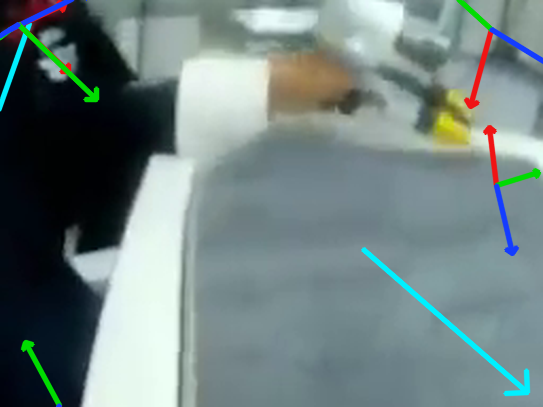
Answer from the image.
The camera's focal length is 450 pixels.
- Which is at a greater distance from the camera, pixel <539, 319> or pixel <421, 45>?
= pixel <421, 45>
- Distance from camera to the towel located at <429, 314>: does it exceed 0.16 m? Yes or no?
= yes
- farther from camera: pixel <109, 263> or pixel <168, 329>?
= pixel <109, 263>
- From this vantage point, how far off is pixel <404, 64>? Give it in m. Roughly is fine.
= 0.43
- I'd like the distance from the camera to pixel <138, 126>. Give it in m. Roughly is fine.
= 0.42
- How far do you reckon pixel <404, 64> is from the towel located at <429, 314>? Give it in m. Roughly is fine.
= 0.30
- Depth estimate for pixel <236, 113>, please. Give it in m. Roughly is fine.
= 0.43
